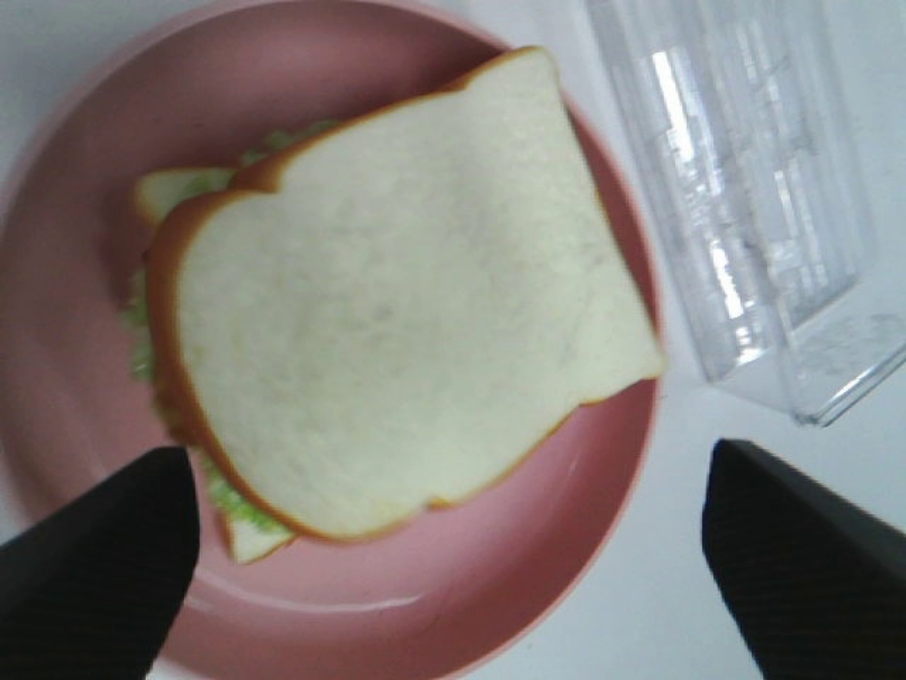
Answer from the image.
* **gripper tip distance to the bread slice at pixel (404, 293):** 6.6 cm
